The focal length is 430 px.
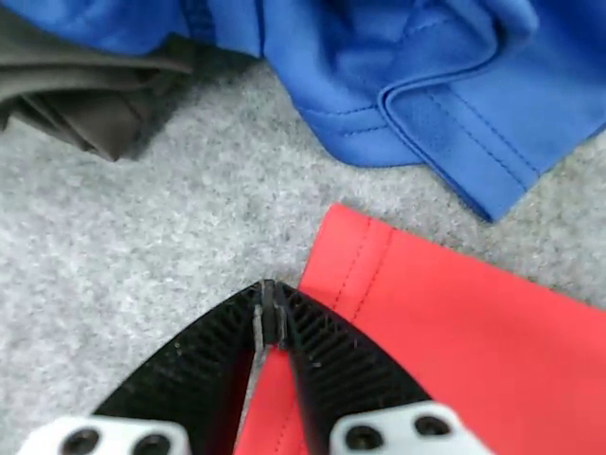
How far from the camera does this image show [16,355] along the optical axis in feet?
0.415

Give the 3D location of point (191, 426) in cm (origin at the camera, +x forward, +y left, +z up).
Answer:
(7.8, 1.8, -3.6)

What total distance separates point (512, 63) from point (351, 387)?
9.4 cm

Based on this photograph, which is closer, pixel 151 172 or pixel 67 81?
pixel 67 81

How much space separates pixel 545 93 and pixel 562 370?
0.259 ft

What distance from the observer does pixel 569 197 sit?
128mm

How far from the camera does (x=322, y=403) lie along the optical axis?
0.272 ft

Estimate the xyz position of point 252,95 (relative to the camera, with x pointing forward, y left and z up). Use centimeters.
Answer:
(12.1, 1.1, 3.6)

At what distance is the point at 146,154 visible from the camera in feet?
0.399

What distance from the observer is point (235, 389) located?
0.095 m

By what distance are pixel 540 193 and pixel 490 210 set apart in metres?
0.019

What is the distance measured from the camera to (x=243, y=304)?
11.4 centimetres

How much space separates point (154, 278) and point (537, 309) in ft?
0.362

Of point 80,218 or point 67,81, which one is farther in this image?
point 80,218

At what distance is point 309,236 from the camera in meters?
0.126

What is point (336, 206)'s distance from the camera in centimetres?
12.2

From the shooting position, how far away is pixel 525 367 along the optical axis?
0.126m

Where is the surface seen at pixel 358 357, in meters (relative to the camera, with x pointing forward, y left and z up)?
(0.094, -0.014, -0.029)

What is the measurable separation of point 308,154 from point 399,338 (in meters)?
0.059

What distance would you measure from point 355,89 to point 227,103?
1.40 inches
